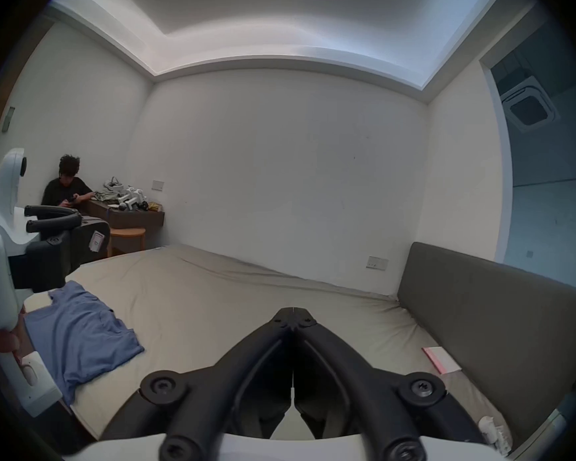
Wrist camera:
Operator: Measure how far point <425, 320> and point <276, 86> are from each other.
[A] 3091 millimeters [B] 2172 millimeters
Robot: [B]
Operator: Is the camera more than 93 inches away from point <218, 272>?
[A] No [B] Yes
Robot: [A]
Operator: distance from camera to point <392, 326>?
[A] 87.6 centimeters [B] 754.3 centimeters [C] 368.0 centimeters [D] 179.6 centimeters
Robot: [A]
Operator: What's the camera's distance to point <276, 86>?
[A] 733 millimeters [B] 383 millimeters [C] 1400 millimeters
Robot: [C]
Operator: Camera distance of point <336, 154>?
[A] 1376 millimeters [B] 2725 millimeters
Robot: [A]
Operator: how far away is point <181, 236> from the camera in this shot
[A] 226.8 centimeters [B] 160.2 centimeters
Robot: [B]
